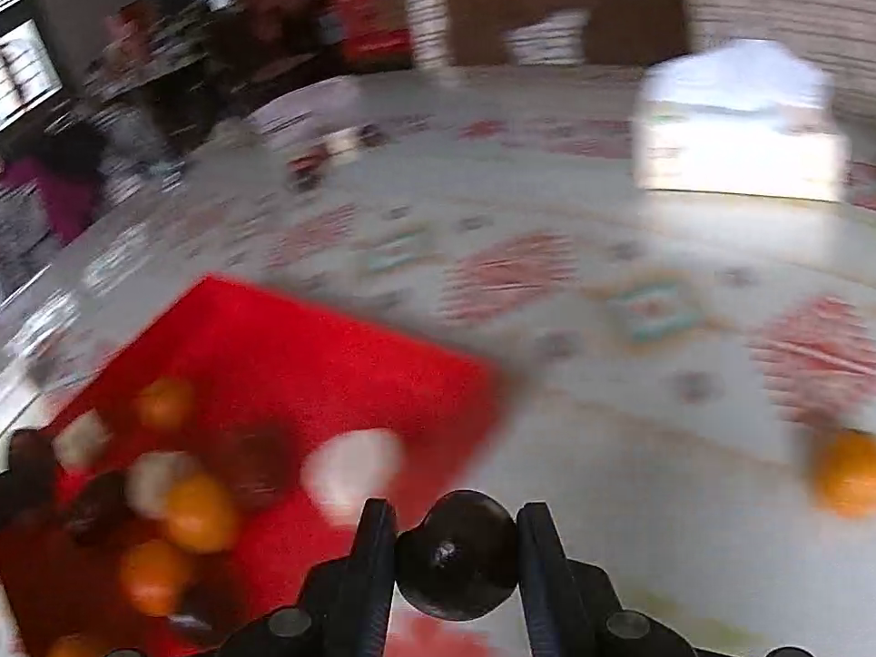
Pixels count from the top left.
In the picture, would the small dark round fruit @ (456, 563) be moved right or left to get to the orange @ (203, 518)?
Left.

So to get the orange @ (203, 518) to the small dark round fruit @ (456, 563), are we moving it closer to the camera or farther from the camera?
Closer.

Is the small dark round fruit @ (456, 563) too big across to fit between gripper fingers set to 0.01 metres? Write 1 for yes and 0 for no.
1

